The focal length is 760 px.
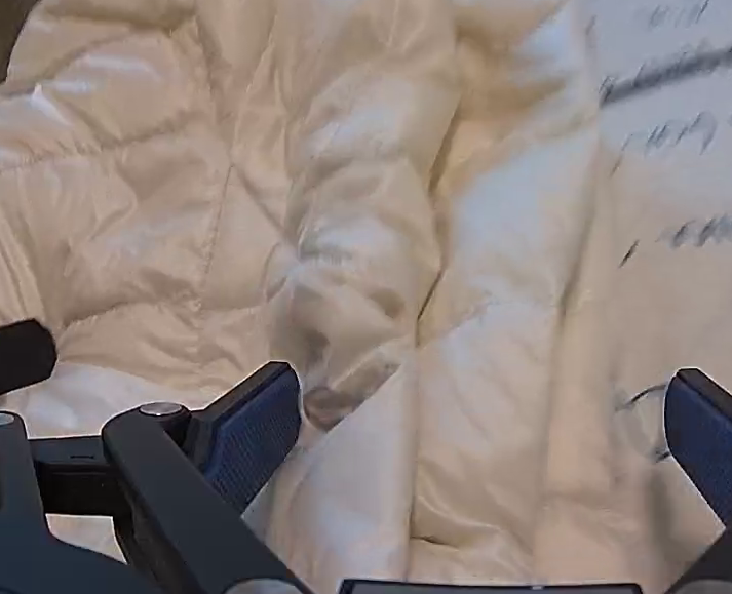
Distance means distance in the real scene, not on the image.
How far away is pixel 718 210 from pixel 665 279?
37 millimetres

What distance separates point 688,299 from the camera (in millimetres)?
213

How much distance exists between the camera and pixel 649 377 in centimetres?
19.4

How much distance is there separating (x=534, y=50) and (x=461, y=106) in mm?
27

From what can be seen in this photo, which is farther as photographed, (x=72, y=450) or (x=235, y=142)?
(x=235, y=142)

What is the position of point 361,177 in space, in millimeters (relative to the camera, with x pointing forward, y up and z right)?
(186, 29, -1)

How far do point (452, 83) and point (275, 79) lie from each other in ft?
0.176

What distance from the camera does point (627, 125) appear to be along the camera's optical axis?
0.301 metres

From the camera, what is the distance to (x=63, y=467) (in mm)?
88

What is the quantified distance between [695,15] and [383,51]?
0.232 metres

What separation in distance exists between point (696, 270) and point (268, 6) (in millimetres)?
161

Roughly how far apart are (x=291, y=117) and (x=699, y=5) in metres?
0.270

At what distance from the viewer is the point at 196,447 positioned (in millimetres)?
102

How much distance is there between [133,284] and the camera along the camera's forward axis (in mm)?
201

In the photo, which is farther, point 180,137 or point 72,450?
point 180,137

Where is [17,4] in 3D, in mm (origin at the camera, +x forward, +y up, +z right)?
(945, 387, -505)

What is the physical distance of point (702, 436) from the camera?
11.0 centimetres

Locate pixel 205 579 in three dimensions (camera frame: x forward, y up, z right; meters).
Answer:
(0.065, -0.026, -0.015)

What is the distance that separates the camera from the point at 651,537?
0.154 m

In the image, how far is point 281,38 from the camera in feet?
0.751
